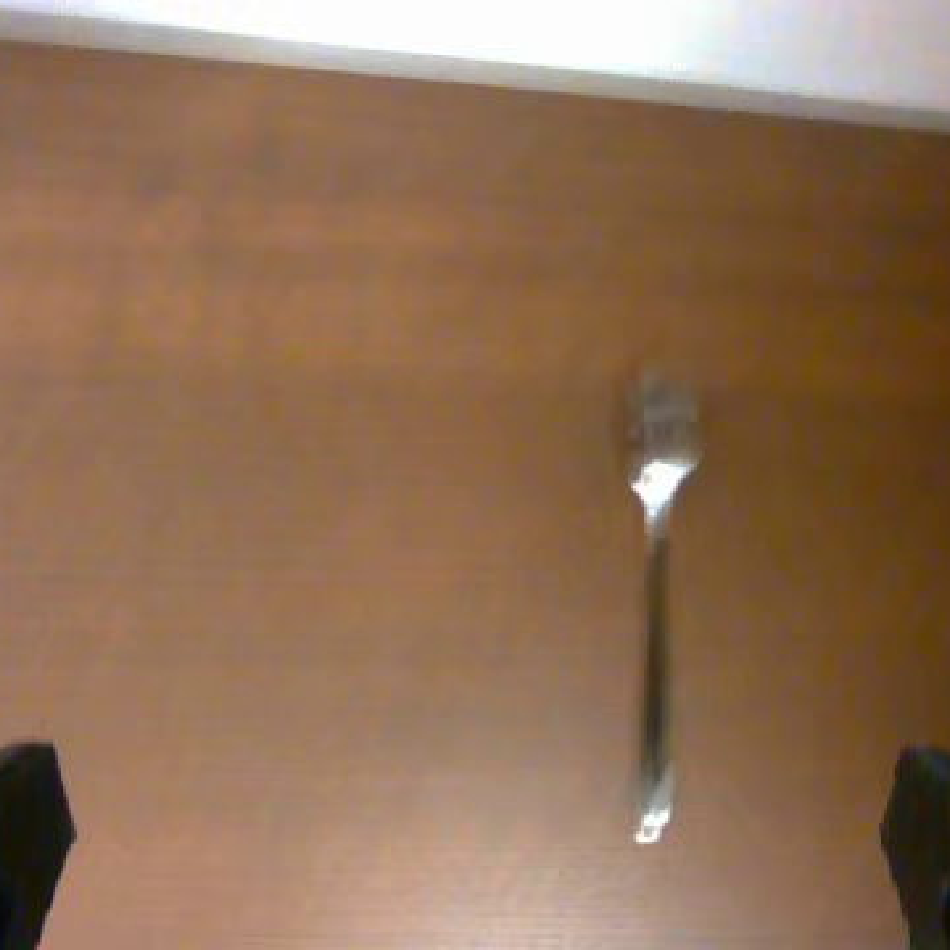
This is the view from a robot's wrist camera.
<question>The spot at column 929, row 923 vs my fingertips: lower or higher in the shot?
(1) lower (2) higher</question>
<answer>1</answer>
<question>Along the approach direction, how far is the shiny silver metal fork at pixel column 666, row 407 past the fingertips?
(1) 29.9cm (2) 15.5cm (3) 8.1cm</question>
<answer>1</answer>
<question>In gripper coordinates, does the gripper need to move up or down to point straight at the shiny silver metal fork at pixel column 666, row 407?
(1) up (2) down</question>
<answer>2</answer>
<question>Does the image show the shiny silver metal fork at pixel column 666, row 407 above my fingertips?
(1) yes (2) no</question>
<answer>1</answer>
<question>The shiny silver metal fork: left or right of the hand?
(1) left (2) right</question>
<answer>2</answer>
